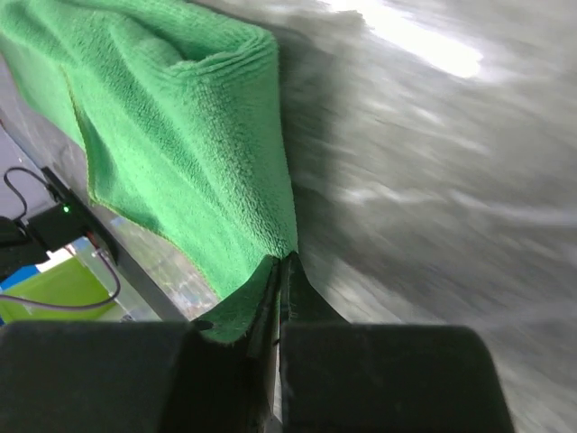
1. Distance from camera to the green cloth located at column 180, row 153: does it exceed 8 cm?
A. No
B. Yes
B
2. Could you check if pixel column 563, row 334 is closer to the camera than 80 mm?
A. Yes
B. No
B
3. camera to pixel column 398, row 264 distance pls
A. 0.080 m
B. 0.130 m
B
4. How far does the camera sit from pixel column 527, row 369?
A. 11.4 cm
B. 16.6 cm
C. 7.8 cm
A
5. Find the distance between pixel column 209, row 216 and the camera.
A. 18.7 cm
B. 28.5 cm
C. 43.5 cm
A
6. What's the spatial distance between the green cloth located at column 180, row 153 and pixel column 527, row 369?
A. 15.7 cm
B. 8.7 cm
A
